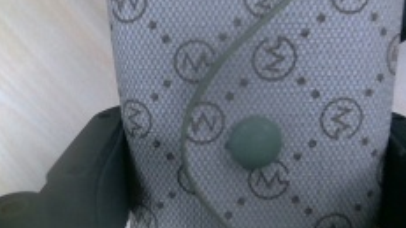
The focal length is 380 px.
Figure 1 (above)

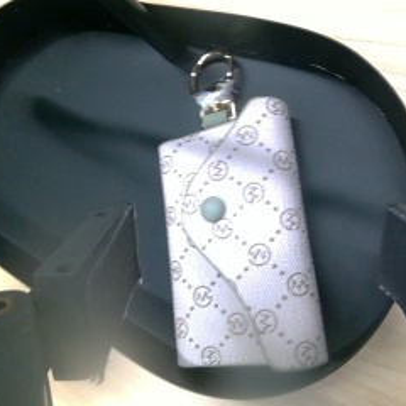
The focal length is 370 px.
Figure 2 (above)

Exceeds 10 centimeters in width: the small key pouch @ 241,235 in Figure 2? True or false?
False

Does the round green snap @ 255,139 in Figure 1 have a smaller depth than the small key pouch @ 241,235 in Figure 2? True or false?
True

